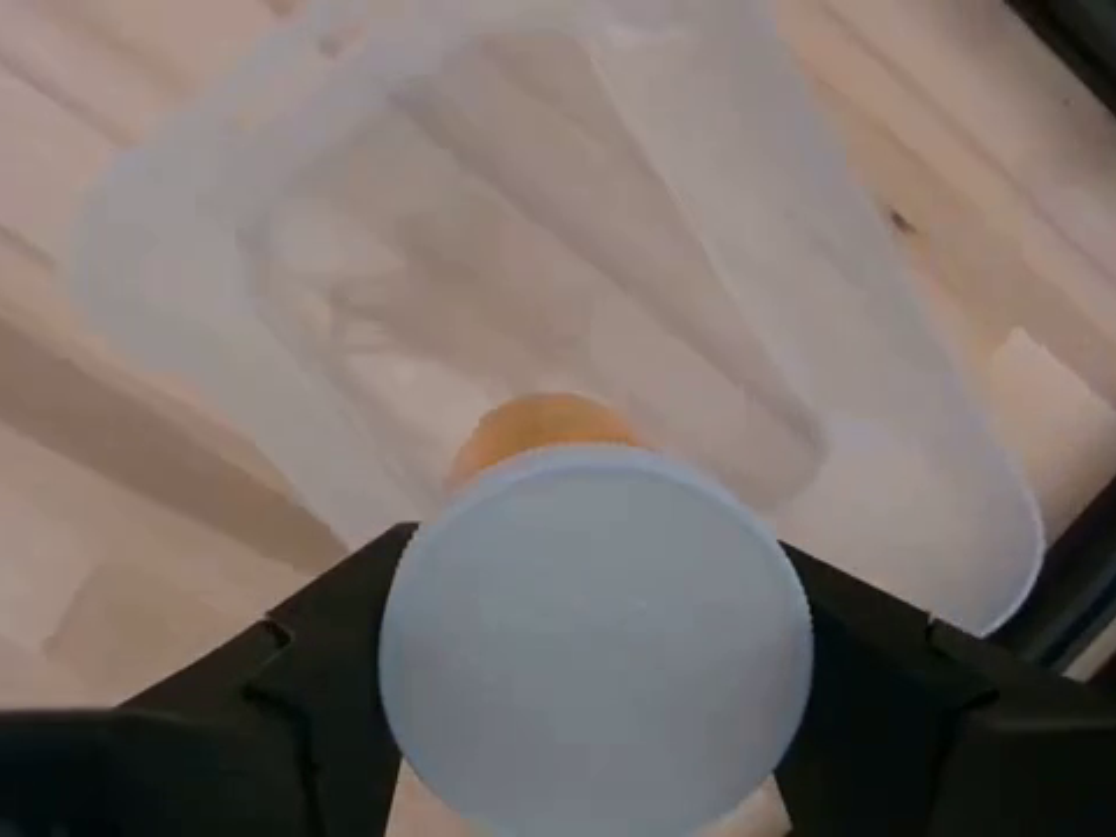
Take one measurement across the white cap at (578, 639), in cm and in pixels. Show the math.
Actual size ≈ 4.5 cm
Opposite edges: (411, 537), (778, 762)
Apparent size = √((778 − 411)² + (762 − 537)²) = 430 px
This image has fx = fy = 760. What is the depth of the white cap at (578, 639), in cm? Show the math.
Distance from the camera = focal length × actual size ÷ apparent size = 760 × 4.5 ÷ 430 = 8.0 cm
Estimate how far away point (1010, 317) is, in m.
0.24
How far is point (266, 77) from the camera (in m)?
0.21
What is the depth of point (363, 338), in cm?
22.8
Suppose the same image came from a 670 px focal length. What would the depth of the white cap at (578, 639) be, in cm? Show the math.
Distance from the camera = focal length × actual size ÷ apparent size = 670 × 4.5 ÷ 430 = 7.0 cm
